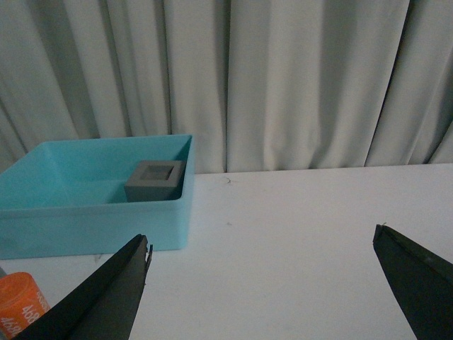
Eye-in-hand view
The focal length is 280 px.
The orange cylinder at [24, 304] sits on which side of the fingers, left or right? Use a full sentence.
The side of the gripper that the orange cylinder at [24, 304] is on is the left.
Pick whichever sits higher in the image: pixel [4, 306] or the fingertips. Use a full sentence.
In the image, the fingertips appear higher than pixel [4, 306].
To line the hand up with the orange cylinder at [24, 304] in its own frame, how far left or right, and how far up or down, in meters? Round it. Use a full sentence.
Aligning the claw with the orange cylinder at [24, 304] in the end effector's frame takes 0.22 meters to the left and 0.19 meters down.
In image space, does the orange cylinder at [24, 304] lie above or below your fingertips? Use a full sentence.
The orange cylinder at [24, 304] appears below the fingertips in the photo.
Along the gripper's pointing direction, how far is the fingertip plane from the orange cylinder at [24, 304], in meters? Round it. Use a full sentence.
Along the tool axis, the orange cylinder at [24, 304] sits beyond the tool tip by 0.11 meters.
